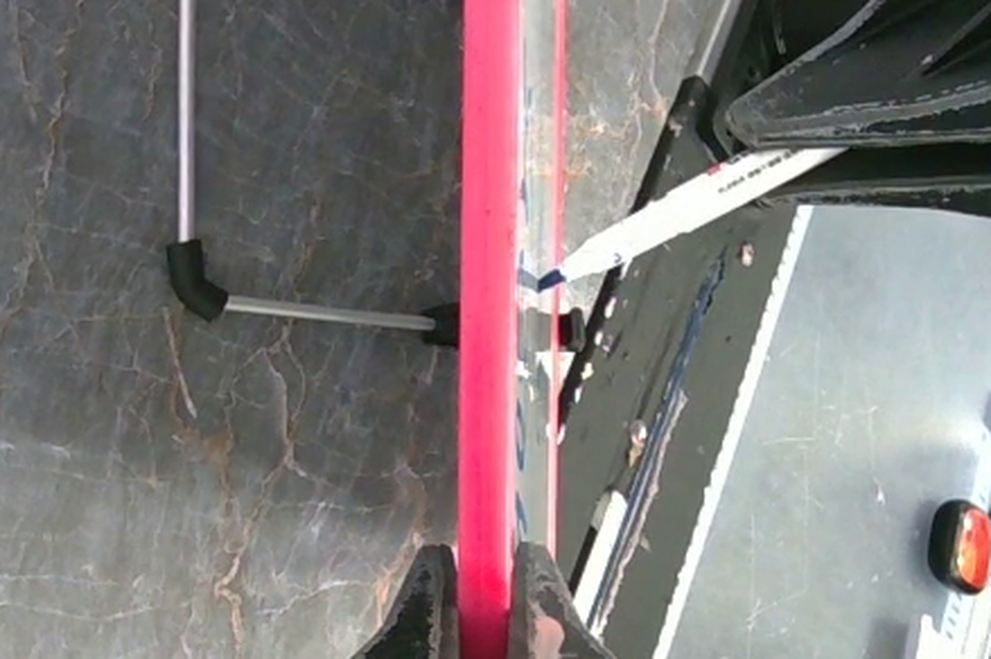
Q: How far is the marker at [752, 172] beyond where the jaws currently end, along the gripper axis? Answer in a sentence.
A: That'd be 3.9 inches.
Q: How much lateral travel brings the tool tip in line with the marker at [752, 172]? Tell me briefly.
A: Approximately 2.3 inches right.
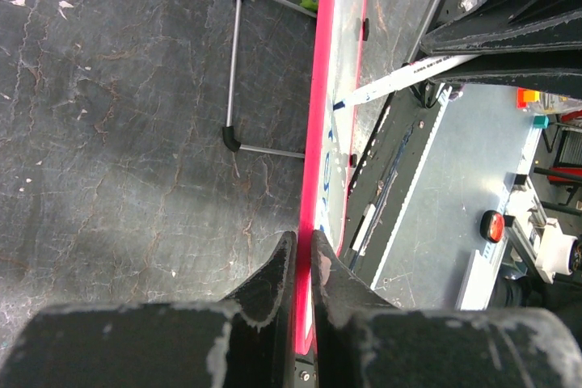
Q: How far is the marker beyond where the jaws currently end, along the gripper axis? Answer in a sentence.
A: That'd be 3.3 inches.
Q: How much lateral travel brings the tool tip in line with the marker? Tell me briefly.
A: Approximately 2.6 inches right.
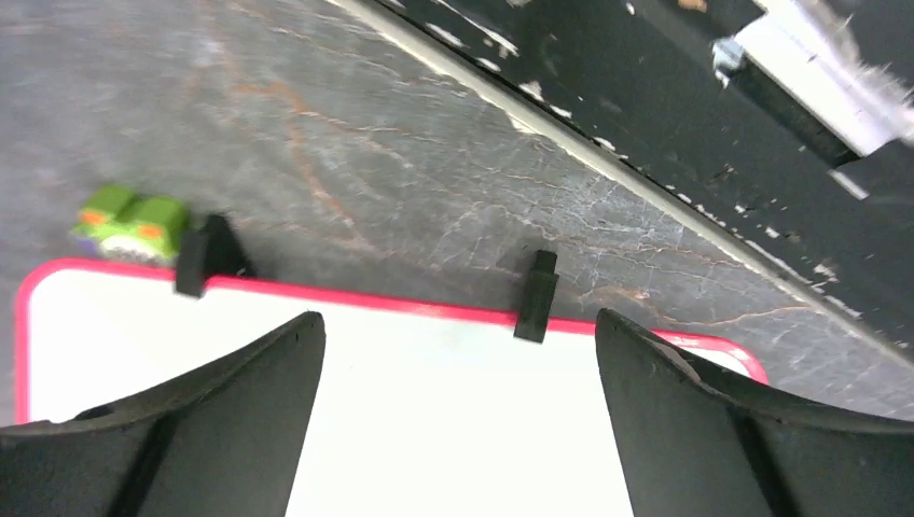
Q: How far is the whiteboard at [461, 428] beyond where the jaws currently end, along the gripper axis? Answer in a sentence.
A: That'd be 0.2 inches.
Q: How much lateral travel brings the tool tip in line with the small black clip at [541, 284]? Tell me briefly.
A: Approximately 1.4 inches right.
